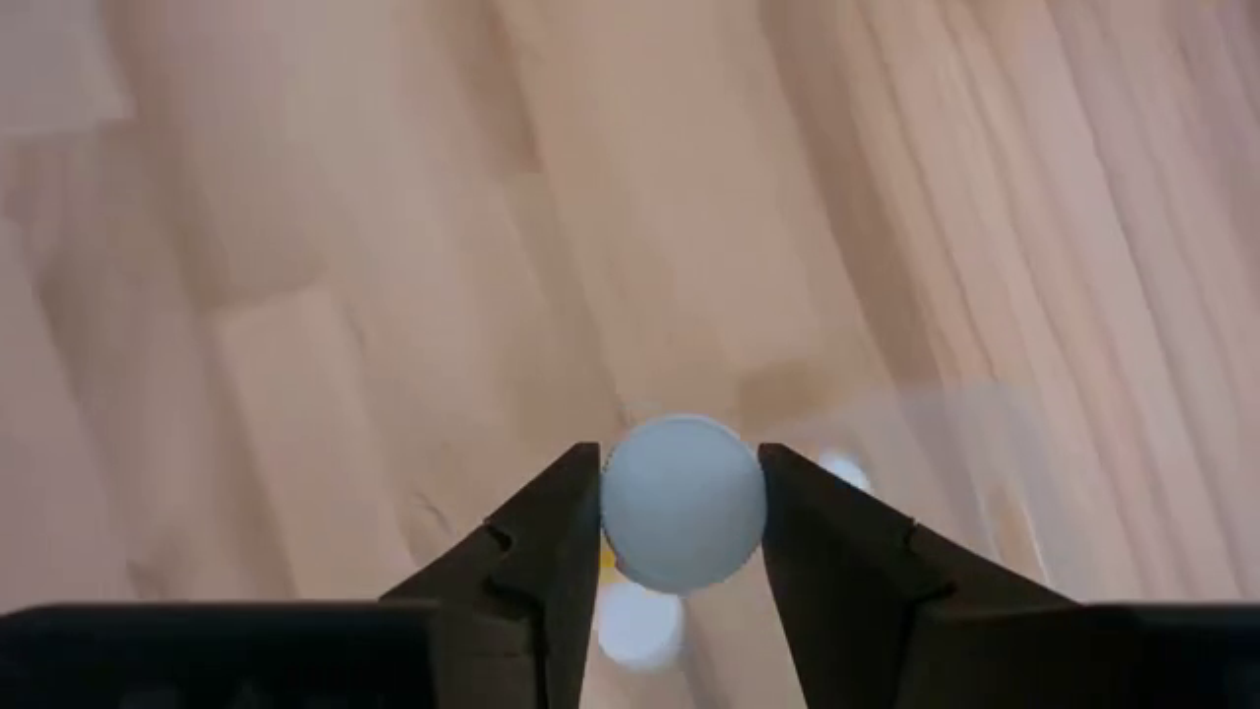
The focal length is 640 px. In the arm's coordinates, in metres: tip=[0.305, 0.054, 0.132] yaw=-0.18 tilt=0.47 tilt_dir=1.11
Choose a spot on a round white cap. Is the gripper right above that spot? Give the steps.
Round white cap: pixel (684, 481)
Where the gripper would land: (692, 466)
Gap right in the image ≈ -0.006 m
Gap up in the image ≈ -0.001 m
Image right, in the arm's axes = (cos(yaw), sin(yaw)) = (cos(-0.18), sin(-0.18)) = (0.984, -0.179)
Image up, in the arm's axes = (-sin(yaw), cos(yaw)) = (0.179, 0.984)
Move = gap right * image right + gap up * image up = -0.006 * (0.984, -0.179) + (-0.001) * (0.179, 0.984) = (-0.006, 0.000) m
Target = tip + move = (0.305, 0.054) + (-0.006, 0.000) = (0.299, 0.054) m
Length of the move = sqrt((-0.006)^2 + 0.000^2) = 0.006 m
Lined up (within 0.02 m)? 0.006 < 0.02, so yes
